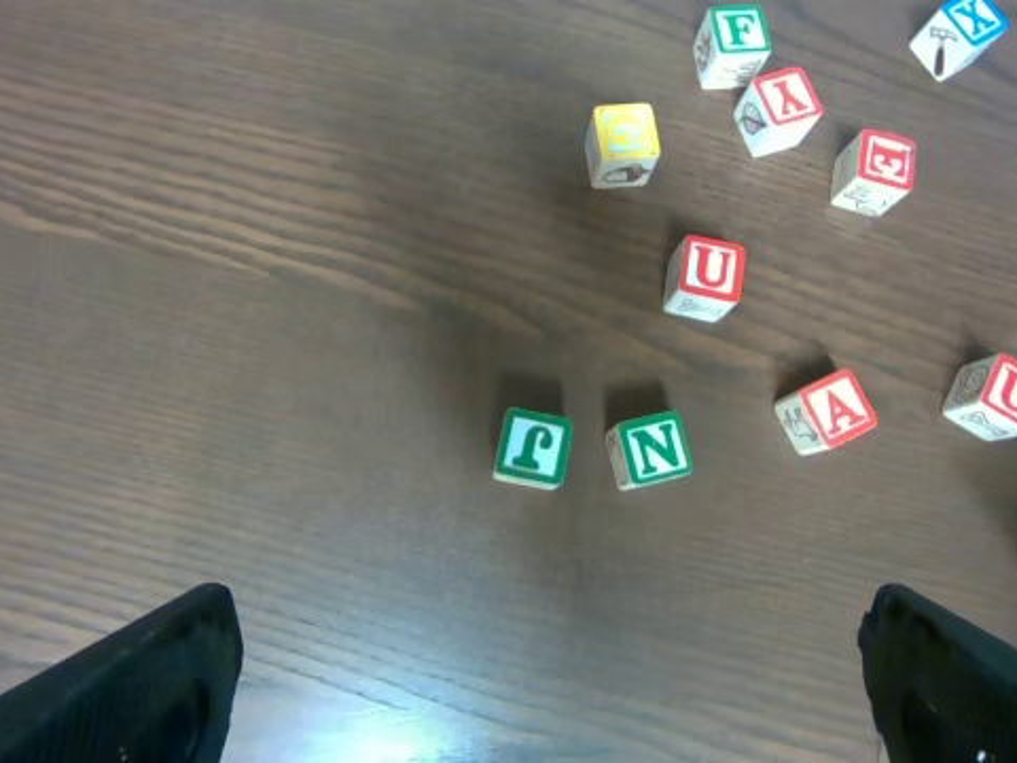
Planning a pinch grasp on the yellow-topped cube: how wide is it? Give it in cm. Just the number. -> 3.6
